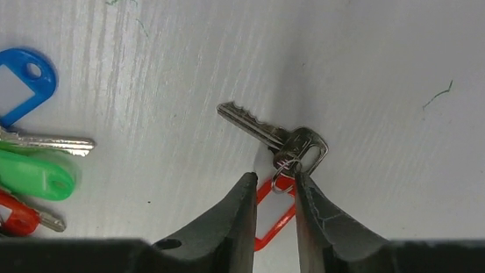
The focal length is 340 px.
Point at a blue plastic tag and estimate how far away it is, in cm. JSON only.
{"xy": [28, 77], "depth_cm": 13.2}
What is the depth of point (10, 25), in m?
0.12
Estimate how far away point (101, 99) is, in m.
0.14
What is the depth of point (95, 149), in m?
0.15
